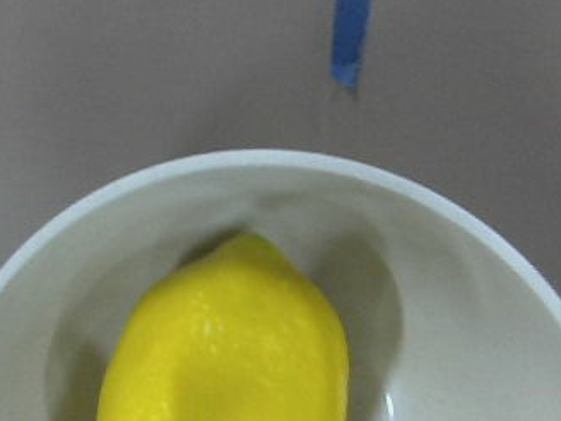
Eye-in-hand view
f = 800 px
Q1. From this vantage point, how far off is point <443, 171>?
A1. around 0.268 metres

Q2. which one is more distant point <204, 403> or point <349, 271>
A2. point <349, 271>

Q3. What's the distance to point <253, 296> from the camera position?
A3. around 0.208 metres

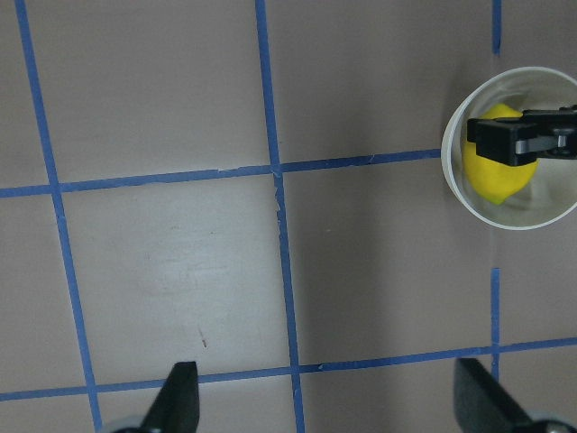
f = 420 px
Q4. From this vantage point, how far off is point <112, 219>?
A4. around 0.459 metres

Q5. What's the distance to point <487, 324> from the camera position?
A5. around 0.494 metres

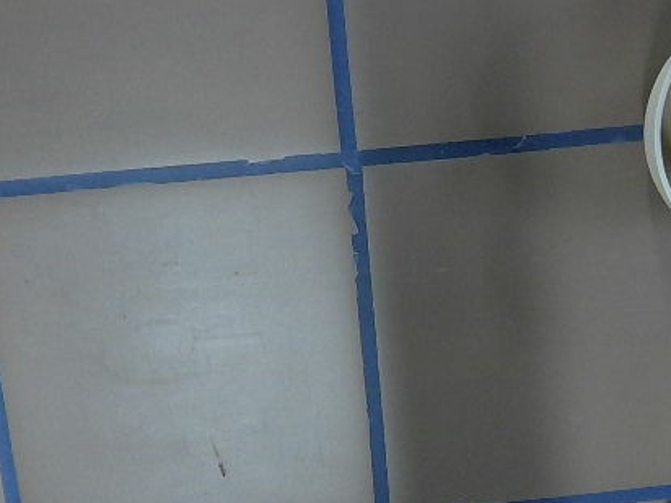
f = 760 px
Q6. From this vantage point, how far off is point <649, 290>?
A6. around 0.473 metres

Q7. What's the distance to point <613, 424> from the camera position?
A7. around 0.488 metres

